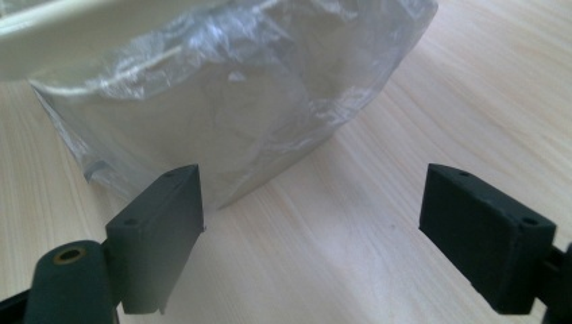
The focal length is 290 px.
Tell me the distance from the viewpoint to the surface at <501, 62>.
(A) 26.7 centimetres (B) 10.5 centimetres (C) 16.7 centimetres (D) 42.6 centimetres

A

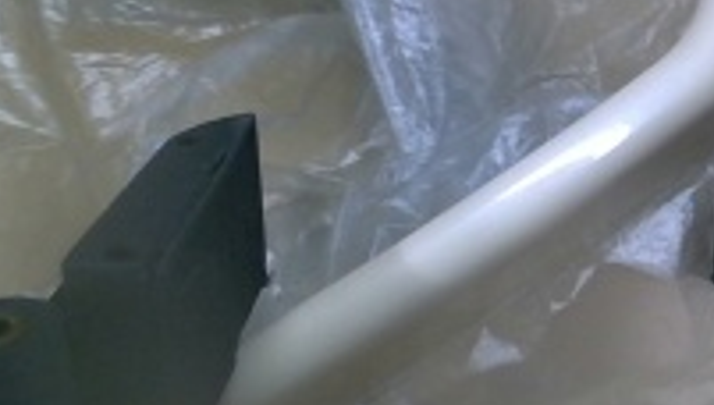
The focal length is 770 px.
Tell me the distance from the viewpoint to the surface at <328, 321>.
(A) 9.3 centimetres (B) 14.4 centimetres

A

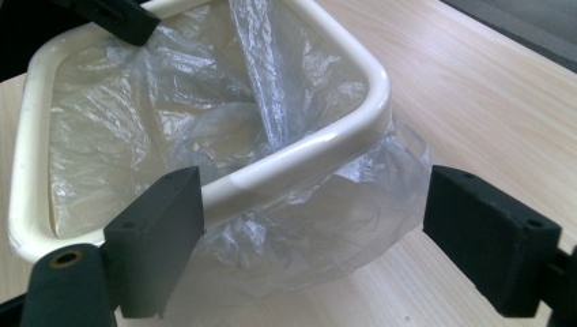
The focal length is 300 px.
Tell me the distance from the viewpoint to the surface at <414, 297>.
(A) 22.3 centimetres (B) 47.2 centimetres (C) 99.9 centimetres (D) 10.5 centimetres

A

